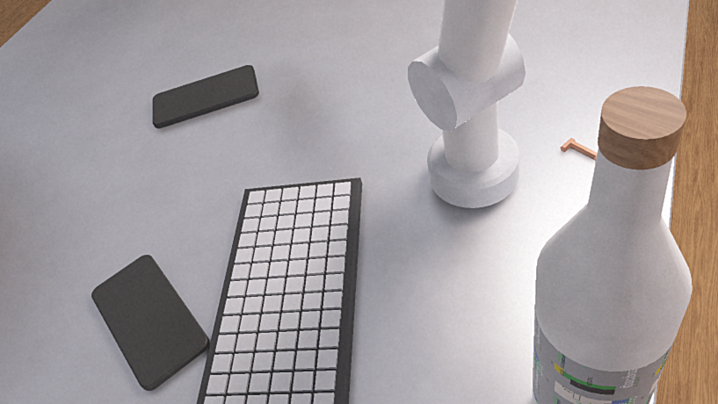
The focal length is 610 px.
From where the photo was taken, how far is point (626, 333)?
0.973 ft

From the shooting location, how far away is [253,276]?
1.914 feet

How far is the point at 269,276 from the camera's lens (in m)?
0.580

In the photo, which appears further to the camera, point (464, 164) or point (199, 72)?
point (199, 72)

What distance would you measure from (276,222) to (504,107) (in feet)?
0.939

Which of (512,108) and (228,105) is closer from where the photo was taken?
(512,108)

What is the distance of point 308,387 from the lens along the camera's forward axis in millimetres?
499

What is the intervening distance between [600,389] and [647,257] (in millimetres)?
104

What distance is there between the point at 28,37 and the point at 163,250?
0.613m

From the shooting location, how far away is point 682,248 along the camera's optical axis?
4.029 ft

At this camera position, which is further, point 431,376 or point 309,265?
point 309,265

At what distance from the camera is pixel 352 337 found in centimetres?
53.7

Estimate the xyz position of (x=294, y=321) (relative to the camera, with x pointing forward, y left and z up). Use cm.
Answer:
(54.2, 5.7, -10.6)

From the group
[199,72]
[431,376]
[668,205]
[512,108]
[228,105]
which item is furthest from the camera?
[199,72]

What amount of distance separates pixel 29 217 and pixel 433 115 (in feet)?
1.671

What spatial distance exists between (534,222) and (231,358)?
1.001 feet

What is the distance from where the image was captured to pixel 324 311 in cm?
54.2

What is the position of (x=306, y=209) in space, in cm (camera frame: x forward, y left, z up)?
(62.5, 5.4, -0.8)

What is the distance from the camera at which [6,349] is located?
60.8 cm

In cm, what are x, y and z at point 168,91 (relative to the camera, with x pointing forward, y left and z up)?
(82.6, 25.9, 15.0)

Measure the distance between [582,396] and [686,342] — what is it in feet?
2.915

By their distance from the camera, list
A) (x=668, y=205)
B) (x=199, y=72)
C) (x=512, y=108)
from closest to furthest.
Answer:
(x=668, y=205)
(x=512, y=108)
(x=199, y=72)

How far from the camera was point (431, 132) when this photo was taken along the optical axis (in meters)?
0.685
